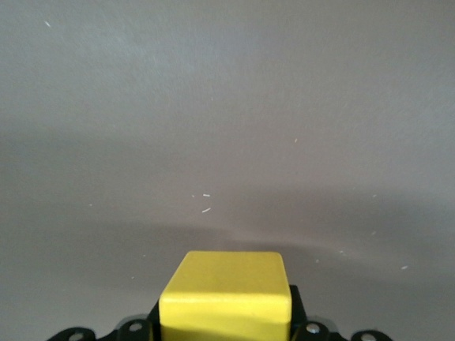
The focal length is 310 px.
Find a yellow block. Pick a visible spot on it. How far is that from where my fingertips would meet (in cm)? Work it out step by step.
Where the fingertips would meet: pixel (234, 301), depth ≈ 16.4 cm
Yellow block: pixel (225, 301), depth ≈ 11.9 cm
Forward = object depth − fingertip depth = 11.9 − 16.4 = -4.5 cm
Right of the fingertips ≈ -0.1 cm
Down from the fingertips ≈ -1.6 cm
Total distance = √(forward² + right² + down²) = √((-4.5)² + (-0.1)² + (-1.6)²) = 4.8 cm
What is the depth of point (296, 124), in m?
0.199
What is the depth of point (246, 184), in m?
0.208
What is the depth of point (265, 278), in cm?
13.6
